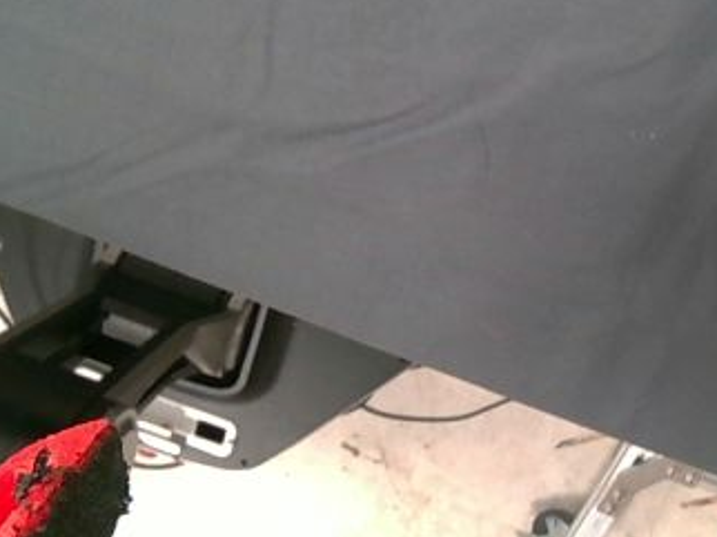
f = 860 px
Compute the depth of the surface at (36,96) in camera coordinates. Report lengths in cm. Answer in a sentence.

The camera depth at the surface at (36,96) is 31.5 cm.

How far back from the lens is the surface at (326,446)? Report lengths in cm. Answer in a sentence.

The depth of the surface at (326,446) is 162.0 cm.

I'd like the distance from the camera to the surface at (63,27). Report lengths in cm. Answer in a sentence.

The surface at (63,27) appears at a camera distance of 30.1 cm.

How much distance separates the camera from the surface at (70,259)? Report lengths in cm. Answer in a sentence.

From the lens, the surface at (70,259) is about 108.4 cm away.

